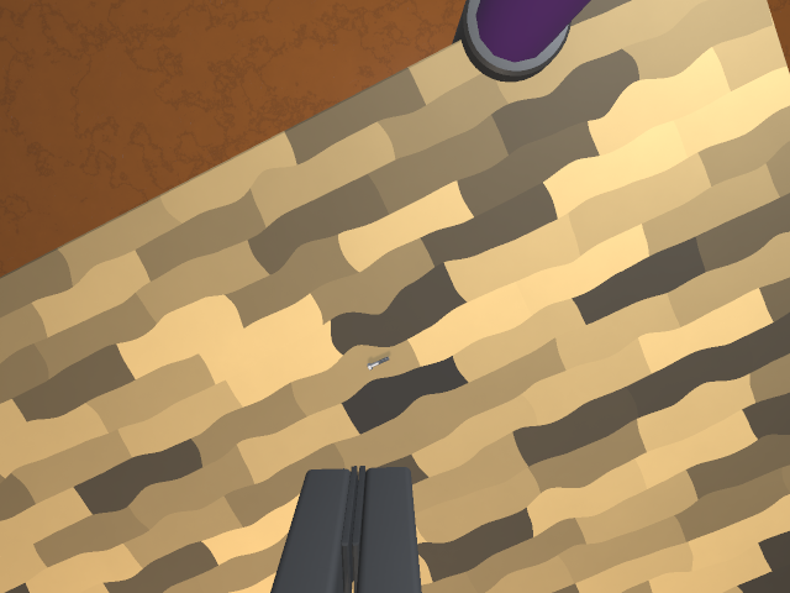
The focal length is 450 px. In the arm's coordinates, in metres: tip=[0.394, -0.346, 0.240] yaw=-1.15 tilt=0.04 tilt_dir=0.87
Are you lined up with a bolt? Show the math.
Bolt: pixel (377, 363)
Going straight down, the gripper lands at: (383, 304)
Error right in the picture ≈ -0.008 m
Error up in the picture ≈ -0.057 m
Picture right, in the arm's axes = (cos(yaw), sin(yaw)) = (cos(-1.15), sin(-1.15)) = (0.408, -0.913)
Picture up, in the arm's axes = (-sin(yaw), cos(yaw)) = (0.913, 0.408)
Move = error right × picture right + error up × picture up = -0.008 × (0.408, -0.913) + (-0.057) × (0.913, 0.408) = (-0.055, -0.016) m
New position = tip + move = (0.394, -0.346) + (-0.055, -0.016) = (0.339, -0.362) m
Length of the move = √((-0.055)² + (-0.016)²) = 0.057 m
Lined up (within 0.02 m)? 0.057 ≥ 0.02, so no
